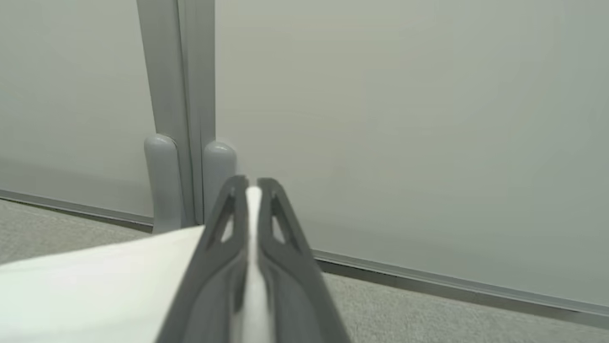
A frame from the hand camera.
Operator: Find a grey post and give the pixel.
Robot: (172, 65)
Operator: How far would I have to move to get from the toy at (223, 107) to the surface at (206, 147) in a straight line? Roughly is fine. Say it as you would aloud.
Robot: Not visible.
